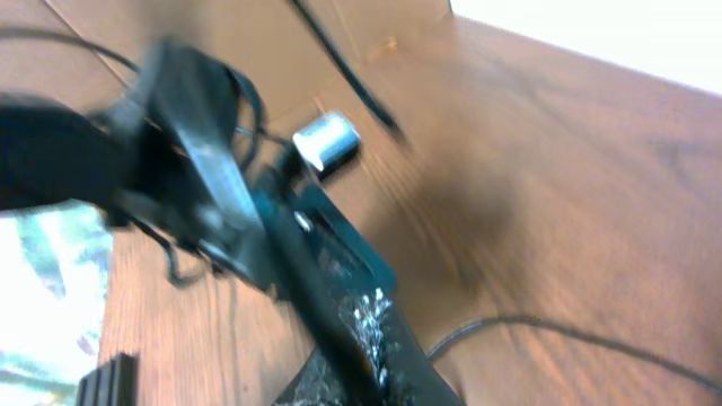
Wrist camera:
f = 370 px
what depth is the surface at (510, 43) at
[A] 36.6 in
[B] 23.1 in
[B]
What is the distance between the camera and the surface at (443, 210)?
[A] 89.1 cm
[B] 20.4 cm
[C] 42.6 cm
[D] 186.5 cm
[C]
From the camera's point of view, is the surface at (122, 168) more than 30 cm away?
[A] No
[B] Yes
[A]
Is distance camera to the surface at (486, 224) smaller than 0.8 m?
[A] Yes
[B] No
[A]
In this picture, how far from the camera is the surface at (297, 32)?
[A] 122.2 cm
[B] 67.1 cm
[B]
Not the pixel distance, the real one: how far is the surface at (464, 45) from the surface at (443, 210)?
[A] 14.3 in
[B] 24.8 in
[A]
